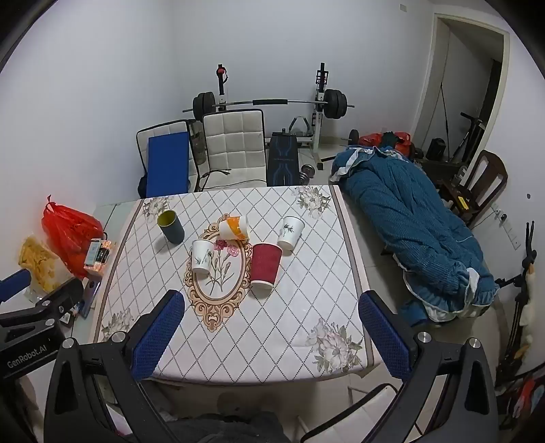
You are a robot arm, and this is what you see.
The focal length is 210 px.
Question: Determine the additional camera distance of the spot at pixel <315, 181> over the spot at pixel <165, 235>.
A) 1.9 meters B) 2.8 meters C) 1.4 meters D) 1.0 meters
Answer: C)

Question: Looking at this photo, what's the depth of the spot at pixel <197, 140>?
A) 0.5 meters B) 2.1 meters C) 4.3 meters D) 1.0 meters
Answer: B)

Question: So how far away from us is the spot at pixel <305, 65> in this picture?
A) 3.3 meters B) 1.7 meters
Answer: B)

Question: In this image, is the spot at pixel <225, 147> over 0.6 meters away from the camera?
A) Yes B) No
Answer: A)

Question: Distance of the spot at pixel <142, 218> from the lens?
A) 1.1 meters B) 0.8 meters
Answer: B)

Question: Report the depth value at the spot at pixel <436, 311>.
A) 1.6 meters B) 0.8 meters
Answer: B)

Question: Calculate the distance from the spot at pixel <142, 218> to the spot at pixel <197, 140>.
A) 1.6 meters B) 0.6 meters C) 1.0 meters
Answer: A)

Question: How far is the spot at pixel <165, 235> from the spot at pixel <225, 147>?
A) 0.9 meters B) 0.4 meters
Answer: A)

